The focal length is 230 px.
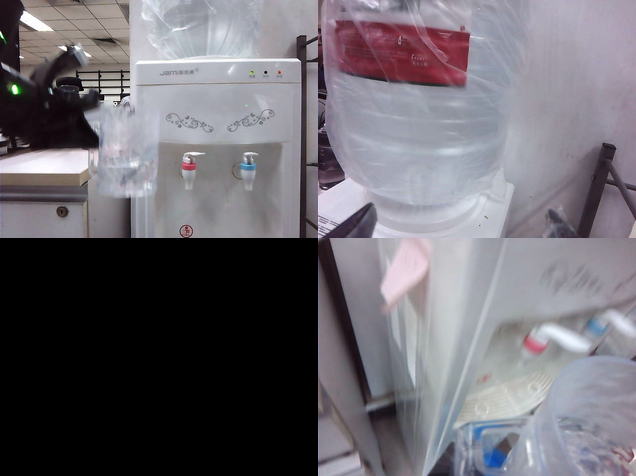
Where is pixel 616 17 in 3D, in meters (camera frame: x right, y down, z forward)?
(0.221, -0.164, 0.365)

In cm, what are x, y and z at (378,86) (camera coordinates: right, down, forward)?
(-10.5, -3.3, 23.3)

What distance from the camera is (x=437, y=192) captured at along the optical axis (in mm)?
285

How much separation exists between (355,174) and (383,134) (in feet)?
0.240

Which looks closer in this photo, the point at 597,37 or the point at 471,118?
the point at 471,118

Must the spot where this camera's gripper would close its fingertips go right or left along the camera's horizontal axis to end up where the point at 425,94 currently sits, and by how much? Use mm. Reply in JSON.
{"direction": "left", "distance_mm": 47}

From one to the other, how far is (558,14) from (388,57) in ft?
0.998

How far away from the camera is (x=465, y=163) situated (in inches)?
10.87

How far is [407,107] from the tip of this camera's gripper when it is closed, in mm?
162

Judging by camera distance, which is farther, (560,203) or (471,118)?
(560,203)

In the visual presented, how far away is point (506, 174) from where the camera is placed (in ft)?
1.631

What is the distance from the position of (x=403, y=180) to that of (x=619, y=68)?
0.378m

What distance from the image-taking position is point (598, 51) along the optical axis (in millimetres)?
385

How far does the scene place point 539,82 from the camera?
1.402 feet

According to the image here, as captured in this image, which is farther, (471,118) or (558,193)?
(558,193)

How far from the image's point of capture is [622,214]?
43.8cm

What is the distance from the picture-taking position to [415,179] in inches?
10.49

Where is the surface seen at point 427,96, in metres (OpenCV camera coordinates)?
(-0.054, -0.023, 0.233)

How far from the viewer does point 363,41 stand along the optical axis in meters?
0.224

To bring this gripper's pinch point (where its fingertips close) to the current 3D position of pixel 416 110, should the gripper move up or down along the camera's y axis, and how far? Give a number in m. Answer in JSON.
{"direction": "up", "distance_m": 0.046}

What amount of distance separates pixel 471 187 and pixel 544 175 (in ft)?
0.732

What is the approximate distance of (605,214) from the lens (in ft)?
1.466

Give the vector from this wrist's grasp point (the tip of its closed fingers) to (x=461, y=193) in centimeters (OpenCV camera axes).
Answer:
(-1.5, 6.5, 20.8)

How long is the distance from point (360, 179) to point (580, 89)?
37.3 centimetres

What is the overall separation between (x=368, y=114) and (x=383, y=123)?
0.019 meters
